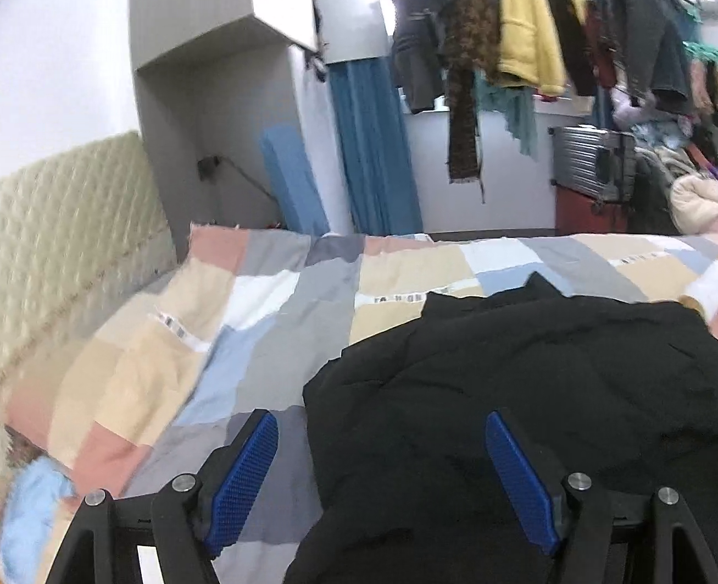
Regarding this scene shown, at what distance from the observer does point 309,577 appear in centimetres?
19.5

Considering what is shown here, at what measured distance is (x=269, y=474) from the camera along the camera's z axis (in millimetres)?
322

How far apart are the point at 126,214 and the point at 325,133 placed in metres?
1.06

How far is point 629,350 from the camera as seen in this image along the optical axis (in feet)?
0.74

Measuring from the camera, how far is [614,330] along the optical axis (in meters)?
0.25

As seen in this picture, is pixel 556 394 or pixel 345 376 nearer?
pixel 556 394

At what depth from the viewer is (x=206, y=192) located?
50.59 inches

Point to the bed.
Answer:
[277,289]

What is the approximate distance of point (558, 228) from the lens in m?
2.03

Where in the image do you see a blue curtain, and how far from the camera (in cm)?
(372, 147), 188.9 cm

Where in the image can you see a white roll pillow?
(716, 285)

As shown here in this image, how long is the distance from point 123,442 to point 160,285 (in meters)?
0.40

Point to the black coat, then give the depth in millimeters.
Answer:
(524, 379), 234 millimeters

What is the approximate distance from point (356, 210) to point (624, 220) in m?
1.62

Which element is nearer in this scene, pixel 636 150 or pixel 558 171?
pixel 636 150

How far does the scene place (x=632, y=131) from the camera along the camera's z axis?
4.529 feet

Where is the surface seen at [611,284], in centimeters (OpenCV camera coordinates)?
(48.1, -2.5, 51.7)

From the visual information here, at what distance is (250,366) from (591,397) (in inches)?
18.09

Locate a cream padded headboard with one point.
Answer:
[48, 235]

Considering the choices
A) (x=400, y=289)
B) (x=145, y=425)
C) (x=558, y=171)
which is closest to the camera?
(x=145, y=425)

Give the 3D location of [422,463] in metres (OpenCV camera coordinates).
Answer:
(0.042, 0.118, 0.209)

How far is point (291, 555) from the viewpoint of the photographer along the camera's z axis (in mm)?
236
